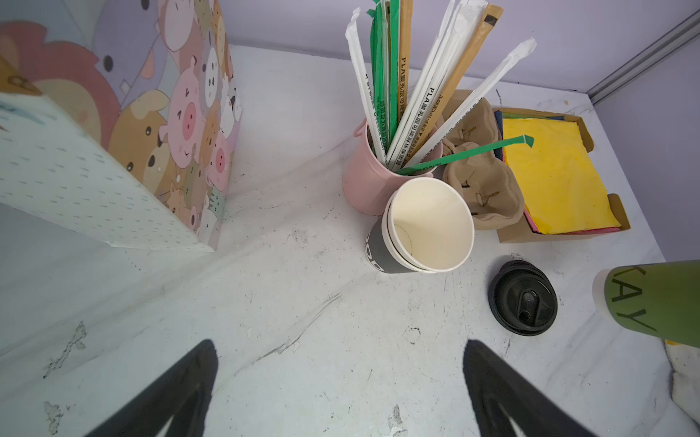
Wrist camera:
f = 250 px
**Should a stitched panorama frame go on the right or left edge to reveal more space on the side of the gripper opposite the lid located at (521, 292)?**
left

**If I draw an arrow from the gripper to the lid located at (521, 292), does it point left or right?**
right

